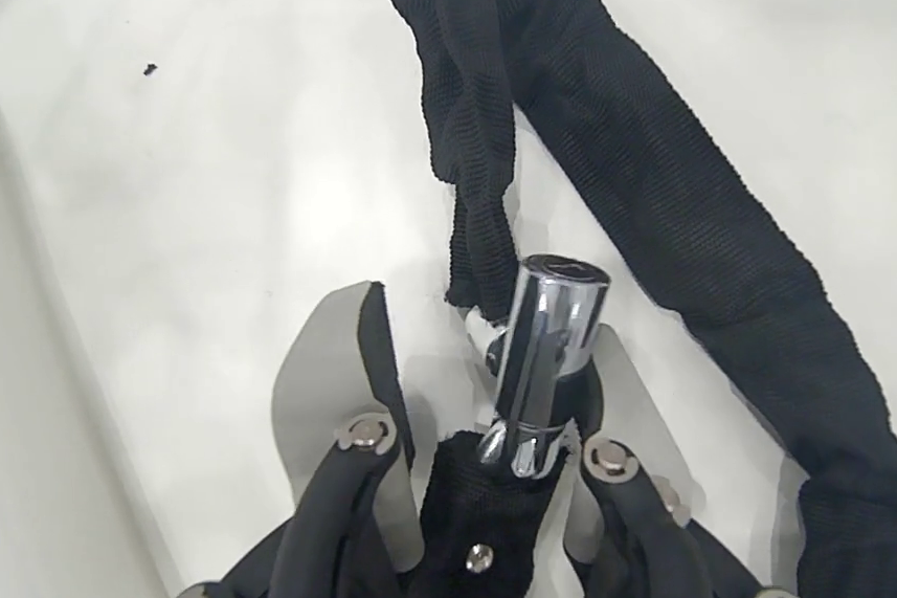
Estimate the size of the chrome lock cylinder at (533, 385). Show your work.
Real size ≈ 4.7 cm
Edge pixels: (510, 472), (569, 259)
Size in pixels = √((569 − 510)² + (472 − 259)²) = 221 px
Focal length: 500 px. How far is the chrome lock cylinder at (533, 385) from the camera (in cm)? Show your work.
Depth = focal length × real size / size in pixels = 500 × 4.7 / 221 = 10.6 cm
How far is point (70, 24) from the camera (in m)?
0.17
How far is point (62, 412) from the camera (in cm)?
14.0
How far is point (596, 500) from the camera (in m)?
0.09
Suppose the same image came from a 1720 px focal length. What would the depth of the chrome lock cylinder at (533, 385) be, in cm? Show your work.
Depth = focal length × real size / size in pixels = 1720 × 4.7 / 221 = 36.6 cm
